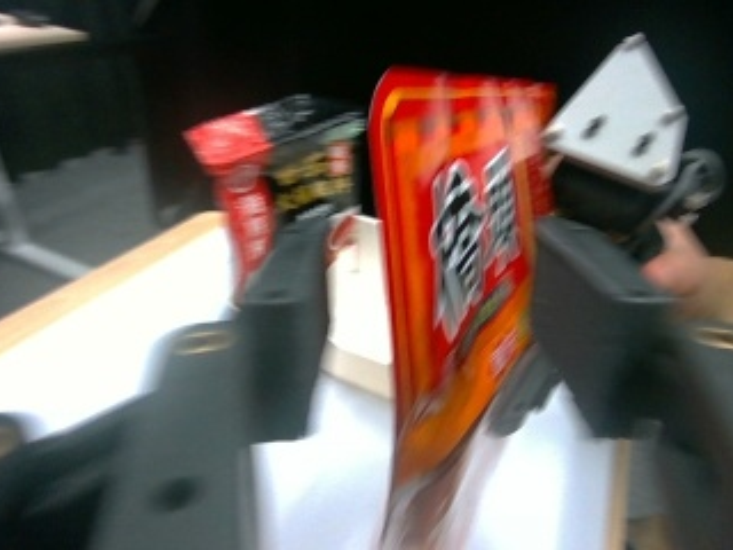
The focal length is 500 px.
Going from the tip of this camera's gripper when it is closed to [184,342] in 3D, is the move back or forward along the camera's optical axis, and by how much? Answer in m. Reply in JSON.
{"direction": "back", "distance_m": 0.034}

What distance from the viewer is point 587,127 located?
0.21m

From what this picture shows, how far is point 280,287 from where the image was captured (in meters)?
0.08

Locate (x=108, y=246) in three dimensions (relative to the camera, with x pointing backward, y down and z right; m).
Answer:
(-1.832, -0.102, -0.914)

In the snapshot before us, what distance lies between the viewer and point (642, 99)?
213 millimetres

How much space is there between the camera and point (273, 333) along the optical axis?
3.07 inches

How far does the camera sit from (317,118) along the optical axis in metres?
0.42

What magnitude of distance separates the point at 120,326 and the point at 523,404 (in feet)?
1.36

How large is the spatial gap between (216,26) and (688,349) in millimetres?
1386

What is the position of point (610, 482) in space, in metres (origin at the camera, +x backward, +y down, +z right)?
(-0.370, 0.160, 0.189)

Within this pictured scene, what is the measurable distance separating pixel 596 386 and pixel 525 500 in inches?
12.81

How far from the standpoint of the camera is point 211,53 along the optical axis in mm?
1297

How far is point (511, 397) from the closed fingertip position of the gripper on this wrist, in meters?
0.12

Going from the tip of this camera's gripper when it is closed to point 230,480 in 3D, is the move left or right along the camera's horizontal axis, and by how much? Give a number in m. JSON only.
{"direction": "left", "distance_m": 0.026}

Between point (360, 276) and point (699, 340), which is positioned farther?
point (360, 276)

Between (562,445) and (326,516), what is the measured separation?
7.80 inches

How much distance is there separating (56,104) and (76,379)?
225.7 cm

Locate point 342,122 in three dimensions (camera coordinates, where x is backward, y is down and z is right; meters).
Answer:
(-0.431, -0.131, -0.020)

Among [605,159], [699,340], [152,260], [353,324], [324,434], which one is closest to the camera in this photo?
[699,340]

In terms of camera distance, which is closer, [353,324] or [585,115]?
[585,115]

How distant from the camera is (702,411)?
0.06m

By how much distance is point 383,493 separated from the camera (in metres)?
0.36

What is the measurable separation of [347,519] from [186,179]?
143.6 cm

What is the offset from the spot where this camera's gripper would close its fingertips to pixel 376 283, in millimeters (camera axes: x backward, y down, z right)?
(-433, 13, 0)

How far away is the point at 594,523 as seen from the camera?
1.122 ft

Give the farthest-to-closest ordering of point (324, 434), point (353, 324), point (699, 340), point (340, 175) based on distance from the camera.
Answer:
point (353, 324) → point (340, 175) → point (324, 434) → point (699, 340)

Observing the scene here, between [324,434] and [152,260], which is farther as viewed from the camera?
[152,260]
